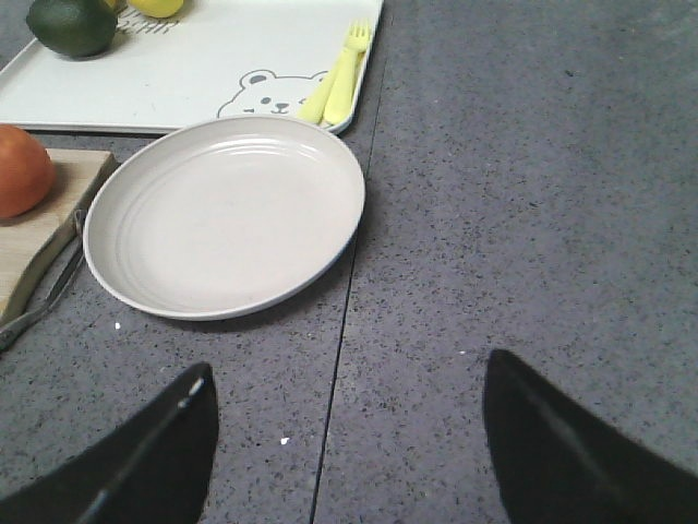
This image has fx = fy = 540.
Between pixel column 476, row 69 and pixel column 70, row 320, the more distant from the lens is pixel column 476, row 69.
Between pixel column 674, row 218 and pixel column 615, row 442, the more distant from the lens is pixel column 674, row 218.
As the crow flies, pixel column 476, row 69 to pixel column 668, row 188 is 8.1 inches.
The depth of pixel column 442, row 260 is 14.2 inches.
Pixel column 411, row 182 appears at a camera distance of 16.3 inches.
The distance between the camera and pixel column 668, row 188 comes out to 15.2 inches.
From pixel column 615, row 442 to pixel column 411, row 182 it is 13.6 inches.
